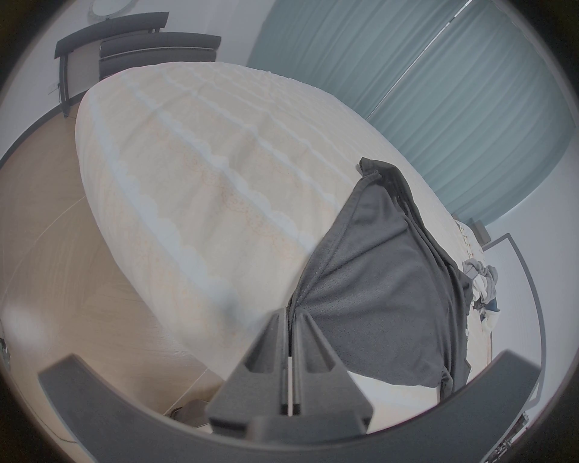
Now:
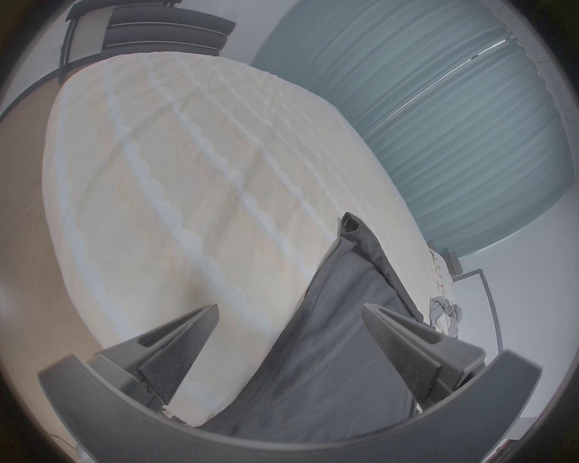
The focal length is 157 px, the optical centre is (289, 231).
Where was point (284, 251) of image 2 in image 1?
[301, 177]
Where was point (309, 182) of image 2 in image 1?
[316, 138]
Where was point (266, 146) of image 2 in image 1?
[273, 114]
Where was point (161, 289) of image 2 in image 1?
[190, 190]
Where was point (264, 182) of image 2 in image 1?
[275, 134]
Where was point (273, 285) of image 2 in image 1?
[295, 199]
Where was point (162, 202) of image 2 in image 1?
[194, 139]
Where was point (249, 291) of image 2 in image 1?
[272, 200]
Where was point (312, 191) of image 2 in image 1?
[319, 144]
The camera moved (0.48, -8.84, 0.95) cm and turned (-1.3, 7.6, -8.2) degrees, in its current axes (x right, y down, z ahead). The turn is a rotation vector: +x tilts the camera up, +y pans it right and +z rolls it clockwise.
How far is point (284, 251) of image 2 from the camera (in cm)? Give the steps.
Match in image 1: (301, 177)
Lens distortion: small
Corrected for the turn = (301, 177) rotated by (1.3, -7.6, 8.2) degrees = (288, 174)
Disparity in y = 174 − 251 = -77 px
Pixels from centre = 174 − 231 = -57 px
Depth = (focal length × move down − pixels from centre × move ahead) / disparity = (157 × (-8.84) − (-57) × 0.95) / (-77) = (-1387.88 − (-54.15)) / (-77) = -1333.73 / (-77) = 17.3 cm
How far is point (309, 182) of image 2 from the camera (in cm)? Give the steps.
Match in image 1: (316, 138)
Lens distortion: too large to triangulate
Estimated depth ≈ 25.2 cm
